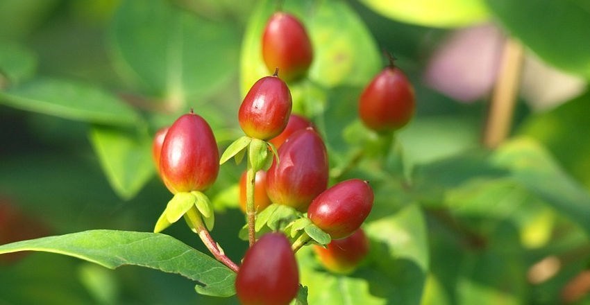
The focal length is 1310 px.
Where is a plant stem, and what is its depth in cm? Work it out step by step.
Position in the image: (504, 95)
Opposite edges: (493, 147), (516, 41)
Size in pixels = √((516 - 493)² + (147 - 41)²) = 108 px
Actual size ≈ 2.3 cm
Distance from the camera = focal length · actual size / size in pixels = 1310 · 2.3 / 108 = 27.9 cm
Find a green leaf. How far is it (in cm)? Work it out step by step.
Position in the image: (123, 159)
Opposite edges: (103, 126), (141, 188)
Size in pixels = √((141 - 103)² + (188 - 126)²) = 73 px
Actual size ≈ 1.3 cm
Distance from the camera = focal length · actual size / size in pixels = 1310 · 1.3 / 73 = 23.3 cm
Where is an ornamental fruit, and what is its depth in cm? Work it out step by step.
Position in the image: (298, 170)
Opposite edges: (286, 204), (313, 129)
Size in pixels = √((313 - 286)² + (204 - 129)²) = 80 px
Actual size ≈ 1.1 cm
Distance from the camera = focal length · actual size / size in pixels = 1310 · 1.1 / 80 = 18.0 cm
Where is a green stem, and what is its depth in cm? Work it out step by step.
Position in the image: (250, 204)
Opposite edges: (248, 160), (251, 246)
Size in pixels = √((251 - 248)² + (246 - 160)²) = 86 px
Actual size ≈ 1.2 cm
Distance from the camera = focal length · actual size / size in pixels = 1310 · 1.2 / 86 = 18.3 cm
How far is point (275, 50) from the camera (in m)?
0.21
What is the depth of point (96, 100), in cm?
24.2
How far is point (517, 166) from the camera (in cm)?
24.4
